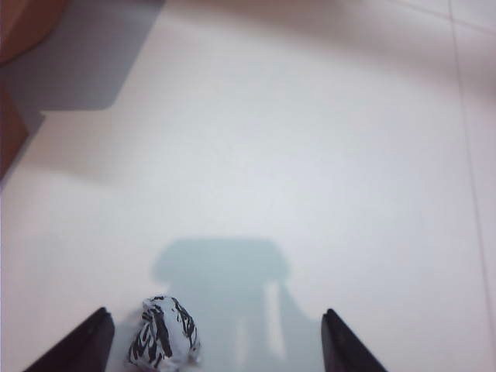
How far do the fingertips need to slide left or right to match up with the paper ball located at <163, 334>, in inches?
Something like 1.6 in left.

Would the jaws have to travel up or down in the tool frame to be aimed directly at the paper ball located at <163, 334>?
Shift down.

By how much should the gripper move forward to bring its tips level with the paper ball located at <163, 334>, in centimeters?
About 5.9 cm along the axis.

